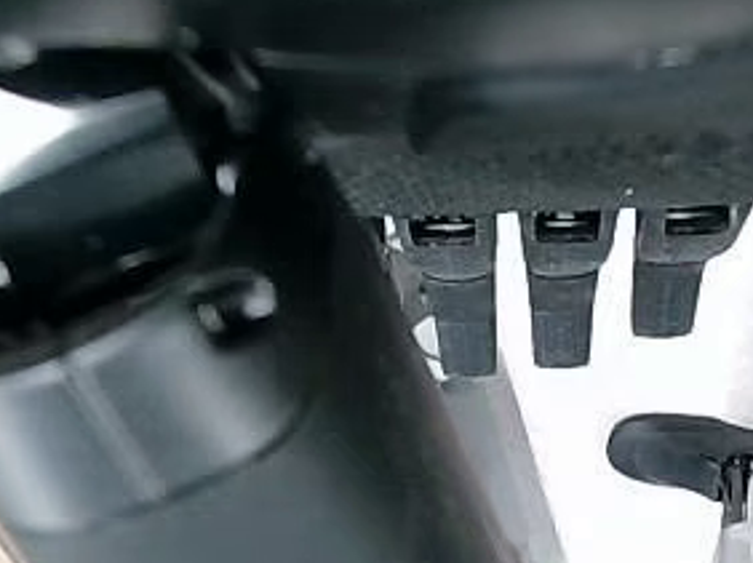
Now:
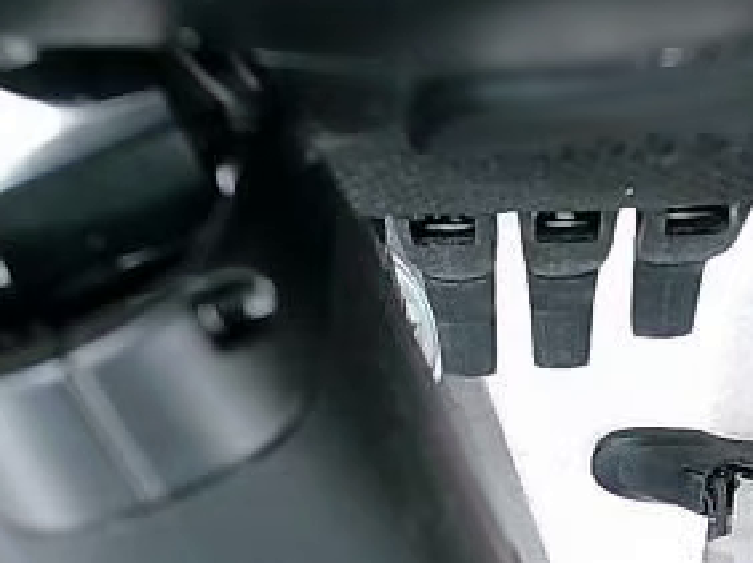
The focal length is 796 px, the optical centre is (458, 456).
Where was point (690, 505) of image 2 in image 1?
[705, 492]
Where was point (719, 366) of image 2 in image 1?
[738, 356]
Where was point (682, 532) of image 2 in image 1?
[698, 516]
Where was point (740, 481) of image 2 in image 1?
out of view
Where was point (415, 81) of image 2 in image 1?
on the gripper
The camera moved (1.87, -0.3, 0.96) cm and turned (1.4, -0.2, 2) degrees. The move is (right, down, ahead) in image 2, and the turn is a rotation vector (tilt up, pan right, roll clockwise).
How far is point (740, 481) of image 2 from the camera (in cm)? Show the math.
Same point in image 1: out of view, so can't triangulate
Depth ≈ 65.9 cm
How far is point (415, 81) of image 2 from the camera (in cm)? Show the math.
Same point in image 1: it moves with the camera, so can't triangulate
Depth ≈ 5.3 cm
